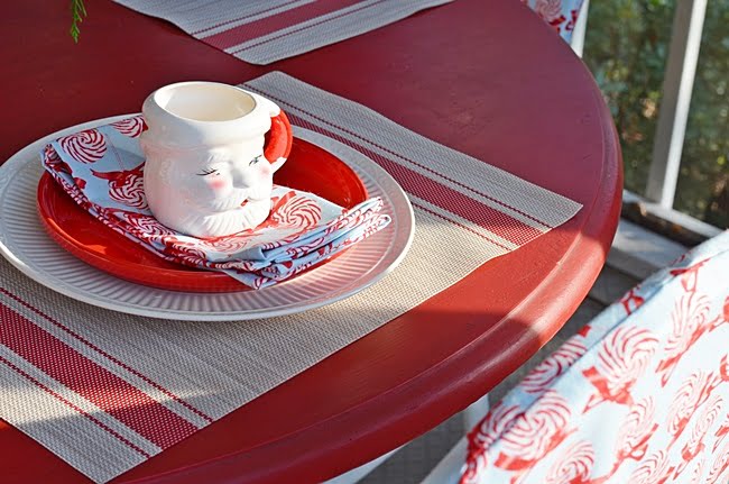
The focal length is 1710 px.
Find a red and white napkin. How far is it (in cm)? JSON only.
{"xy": [240, 253], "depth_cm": 112.4}
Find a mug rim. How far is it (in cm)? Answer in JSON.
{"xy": [202, 83], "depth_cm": 116.3}
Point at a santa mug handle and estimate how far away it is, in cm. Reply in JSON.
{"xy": [278, 139], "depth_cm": 117.3}
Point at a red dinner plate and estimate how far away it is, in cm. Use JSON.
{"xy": [160, 271], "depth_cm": 111.0}
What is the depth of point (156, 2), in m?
1.570
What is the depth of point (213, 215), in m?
1.151
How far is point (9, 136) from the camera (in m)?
1.306
